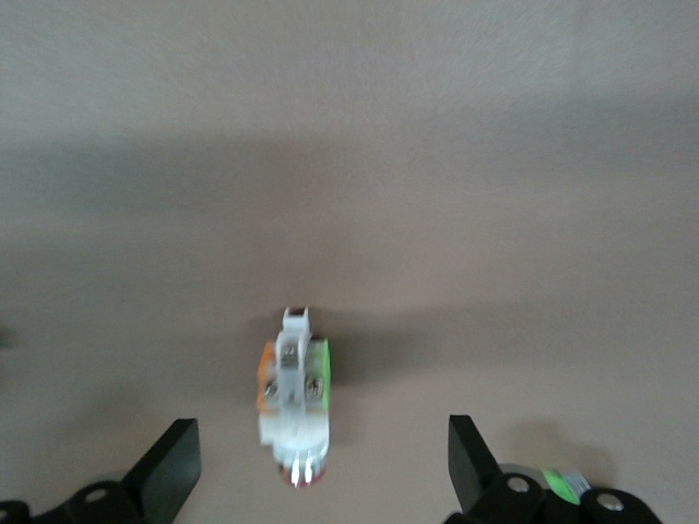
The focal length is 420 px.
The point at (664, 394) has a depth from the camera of 9.1 inches.
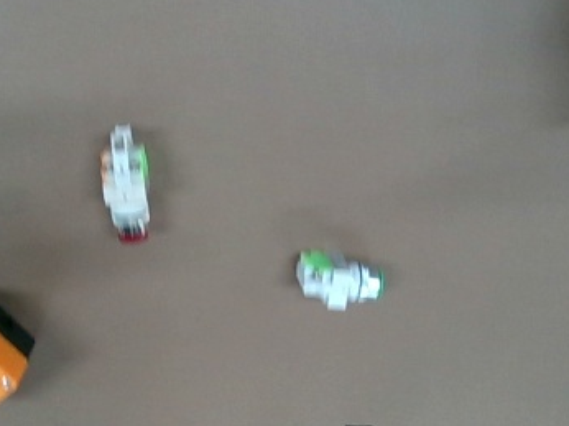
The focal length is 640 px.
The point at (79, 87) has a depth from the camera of 17.7 inches.
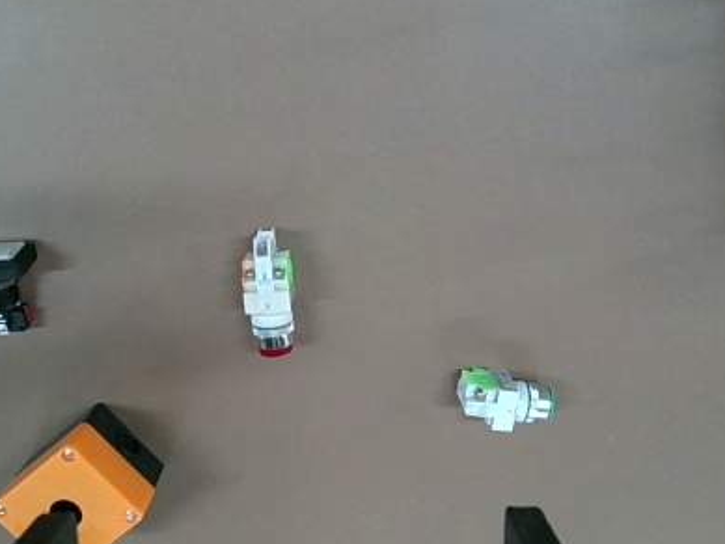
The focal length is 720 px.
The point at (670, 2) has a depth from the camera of 18.1 inches.
